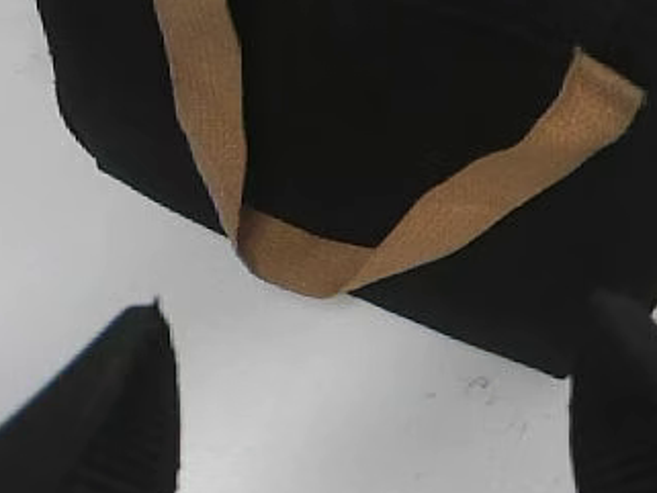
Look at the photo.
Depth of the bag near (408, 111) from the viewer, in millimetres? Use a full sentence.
From the lens, the bag near (408, 111) is about 317 mm away.
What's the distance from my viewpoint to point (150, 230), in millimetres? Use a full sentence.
The z-distance from the camera to point (150, 230) is 449 mm.
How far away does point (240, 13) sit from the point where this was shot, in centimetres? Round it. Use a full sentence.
The depth of point (240, 13) is 31 cm.
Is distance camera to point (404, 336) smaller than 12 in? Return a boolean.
False
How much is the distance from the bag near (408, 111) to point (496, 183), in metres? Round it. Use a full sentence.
Going straight from the bag near (408, 111) to point (496, 183) covers 0.04 m.
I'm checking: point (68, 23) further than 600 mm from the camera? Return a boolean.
False
